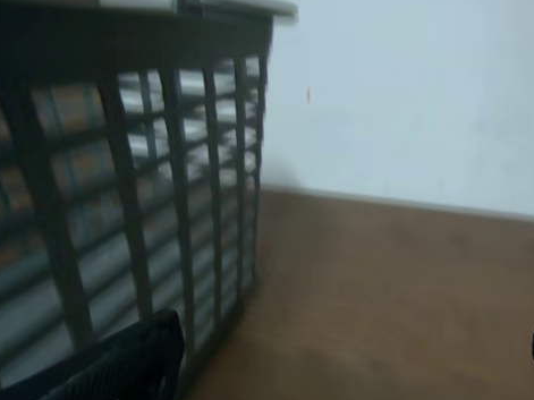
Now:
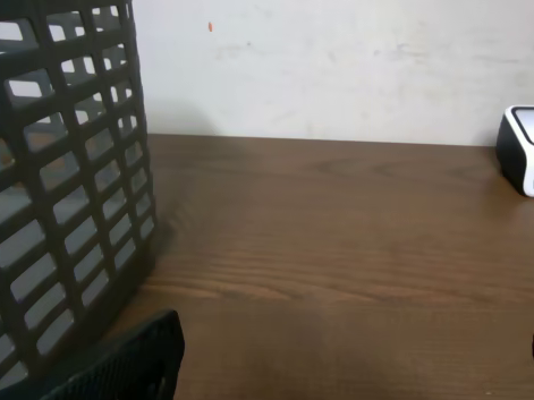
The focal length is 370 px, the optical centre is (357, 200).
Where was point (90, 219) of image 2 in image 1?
[212, 270]
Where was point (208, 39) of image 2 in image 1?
[304, 103]
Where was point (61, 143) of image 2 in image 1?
[206, 207]
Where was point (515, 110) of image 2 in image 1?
out of view
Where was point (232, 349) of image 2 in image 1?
out of view
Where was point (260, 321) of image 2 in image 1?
[340, 383]
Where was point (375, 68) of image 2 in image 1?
[457, 138]
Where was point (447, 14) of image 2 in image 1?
[532, 92]
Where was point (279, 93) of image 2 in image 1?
[363, 155]
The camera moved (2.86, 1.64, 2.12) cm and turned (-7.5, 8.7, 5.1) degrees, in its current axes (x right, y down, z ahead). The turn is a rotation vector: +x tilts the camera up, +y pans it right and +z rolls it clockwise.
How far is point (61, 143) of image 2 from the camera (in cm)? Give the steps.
Same point in image 1: (206, 207)
Lens distortion: small
Without the rotation = (206, 207) rotated by (7.5, -8.7, -5.1) degrees = (134, 174)
Shift in x = 134 - 61 = 73 px
Pixels from centre = 134 - 357 = -223 px
Depth = (focal length * move right - pixels from centre * move ahead) / shift = (370 * 2.86 - (-223) * 2.12) / 73 = (1058.2 - (-472.76)) / 73 = 1530.96 / 73 = 21.0 cm
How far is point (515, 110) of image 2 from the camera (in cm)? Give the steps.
Same point in image 1: out of view, so can't triangulate
Estimated depth: about 50.9 cm
